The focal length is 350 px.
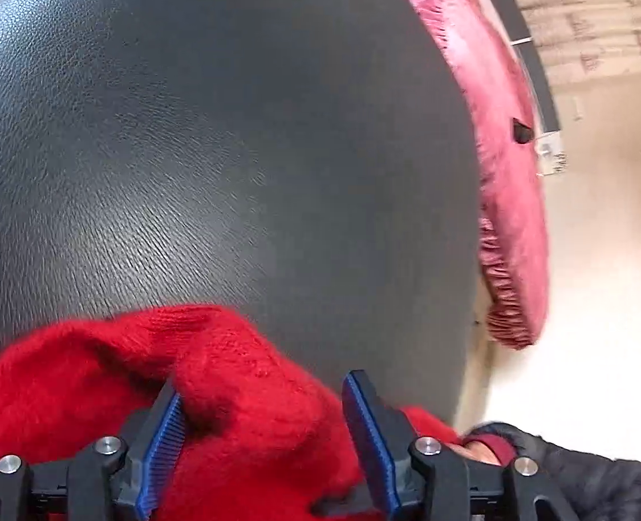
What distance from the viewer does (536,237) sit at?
4.524 feet

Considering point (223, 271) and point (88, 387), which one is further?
point (223, 271)

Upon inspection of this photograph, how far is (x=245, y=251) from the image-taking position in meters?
0.181

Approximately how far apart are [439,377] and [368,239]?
188 mm

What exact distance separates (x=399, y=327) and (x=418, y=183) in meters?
0.158

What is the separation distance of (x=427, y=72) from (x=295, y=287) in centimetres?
44.9

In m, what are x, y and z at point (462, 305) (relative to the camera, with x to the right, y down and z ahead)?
(0.184, 0.054, 0.421)

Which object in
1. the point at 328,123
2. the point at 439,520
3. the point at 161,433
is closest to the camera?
the point at 439,520

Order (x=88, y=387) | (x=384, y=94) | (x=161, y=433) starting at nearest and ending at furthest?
(x=161, y=433)
(x=88, y=387)
(x=384, y=94)

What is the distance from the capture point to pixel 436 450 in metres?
0.073

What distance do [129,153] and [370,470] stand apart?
15.4cm

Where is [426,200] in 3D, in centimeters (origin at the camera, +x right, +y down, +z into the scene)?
(11.6, -6.6, 36.6)

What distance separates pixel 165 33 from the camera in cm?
15.1

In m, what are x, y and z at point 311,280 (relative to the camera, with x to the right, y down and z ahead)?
(-0.005, 0.012, 0.217)

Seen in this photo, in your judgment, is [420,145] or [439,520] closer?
[439,520]

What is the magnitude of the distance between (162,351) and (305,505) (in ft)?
0.384

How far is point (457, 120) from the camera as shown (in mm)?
540

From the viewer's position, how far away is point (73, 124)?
114 mm

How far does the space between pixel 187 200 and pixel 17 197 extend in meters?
0.080

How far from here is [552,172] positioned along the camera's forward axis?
3.161 m

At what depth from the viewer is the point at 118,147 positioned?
131mm

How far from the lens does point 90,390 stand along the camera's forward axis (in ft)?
0.339

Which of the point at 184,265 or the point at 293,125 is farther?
the point at 293,125
